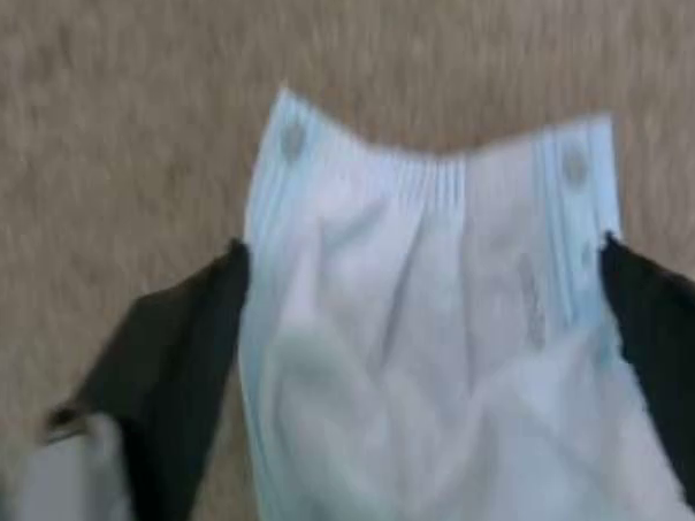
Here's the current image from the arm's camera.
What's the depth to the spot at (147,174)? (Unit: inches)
About 6.8 in.
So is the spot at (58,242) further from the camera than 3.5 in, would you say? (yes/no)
Yes.
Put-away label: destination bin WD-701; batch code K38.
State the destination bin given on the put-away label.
Bin WD-701
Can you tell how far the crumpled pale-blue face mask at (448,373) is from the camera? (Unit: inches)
About 5.0 in.
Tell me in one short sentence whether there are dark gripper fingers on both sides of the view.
Yes, a dark gripper finger is visible on each side.
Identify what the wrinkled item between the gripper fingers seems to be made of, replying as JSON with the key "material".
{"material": "thin non-woven fabric"}
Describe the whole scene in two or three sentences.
A crumpled pale-blue and white item that looks like a disposable face mask lies on a brownish, carpet-like surface. Black gripper fingers reach in from the left and right sides. The picture is rather blurry.
